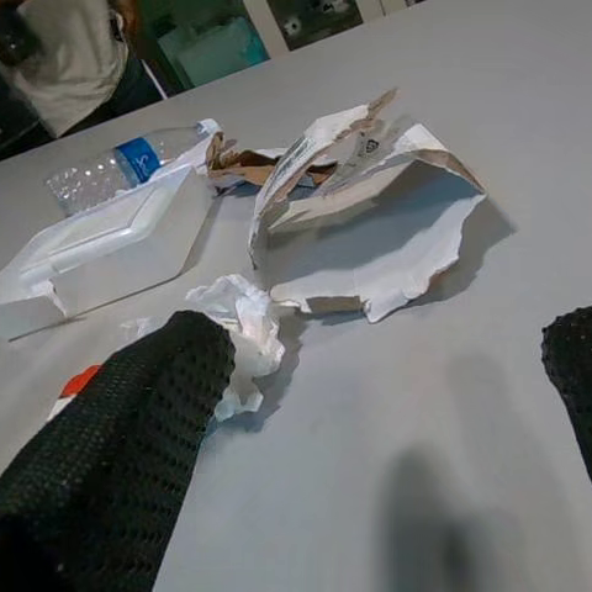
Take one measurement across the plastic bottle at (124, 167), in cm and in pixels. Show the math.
Physical size ~ 14.0 cm
Edges: (56, 197), (208, 131)
Size in pixels = sqrt((208 - 56)**2 + (197 - 131)**2) = 166 px
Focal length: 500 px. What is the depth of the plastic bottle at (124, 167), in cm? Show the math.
Depth = focal length * physical size / size in pixels = 500 * 14.0 / 166 = 42.2 cm
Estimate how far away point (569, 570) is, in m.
0.118
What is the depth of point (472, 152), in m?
0.290
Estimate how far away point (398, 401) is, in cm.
18.3
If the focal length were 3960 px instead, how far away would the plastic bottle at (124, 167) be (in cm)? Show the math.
Depth = focal length * physical size / size in pixels = 3960 * 14.0 / 166 = 334.0 cm
